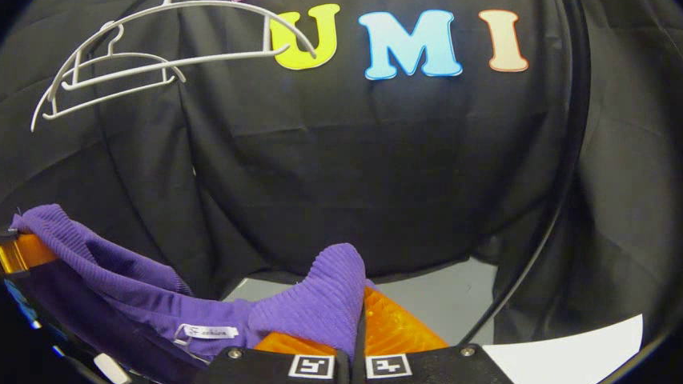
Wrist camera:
Query: Q: distance between the pale floor located at 437,308 and the spot at 234,90 in centimeters?
Result: Roughly 118.9 cm
Query: Q: distance between the spot at 474,114 and the spot at 290,100 in centimeters?
Result: Roughly 64.4 cm
Query: Q: distance between the spot at 256,102 and the spot at 533,104 in centimeters?
Result: Roughly 100.4 cm
